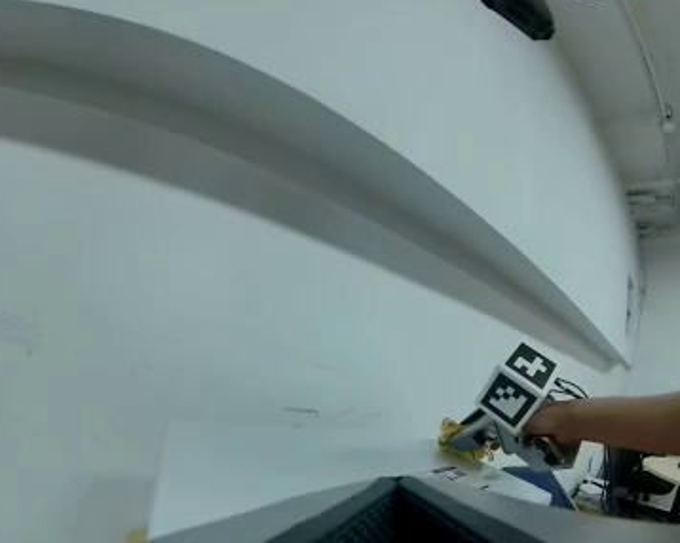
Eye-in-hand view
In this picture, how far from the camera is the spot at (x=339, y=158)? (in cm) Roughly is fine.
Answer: I'd estimate 59 cm.
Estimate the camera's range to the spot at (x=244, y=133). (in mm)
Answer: Estimated at 560 mm.
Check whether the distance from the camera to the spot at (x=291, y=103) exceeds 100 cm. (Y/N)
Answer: N
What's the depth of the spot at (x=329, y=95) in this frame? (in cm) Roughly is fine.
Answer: Roughly 46 cm.
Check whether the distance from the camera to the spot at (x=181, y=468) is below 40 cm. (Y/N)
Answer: Y
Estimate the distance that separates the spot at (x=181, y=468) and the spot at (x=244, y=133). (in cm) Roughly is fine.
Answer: 56 cm or so.
